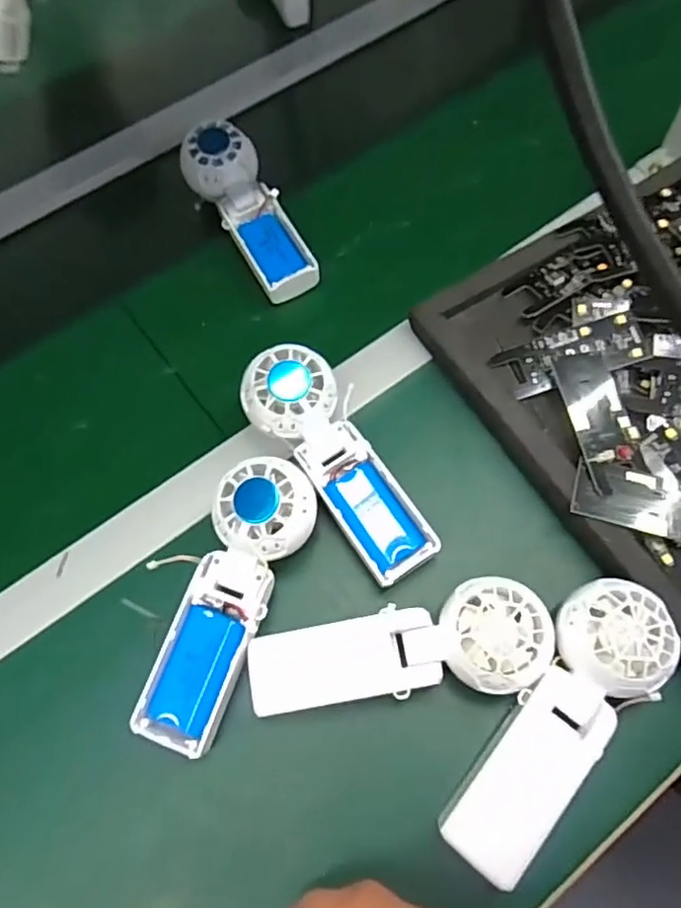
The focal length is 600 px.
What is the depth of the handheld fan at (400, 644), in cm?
35.2
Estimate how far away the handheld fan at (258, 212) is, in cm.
50.7
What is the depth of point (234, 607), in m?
0.348
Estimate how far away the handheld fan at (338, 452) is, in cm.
39.4
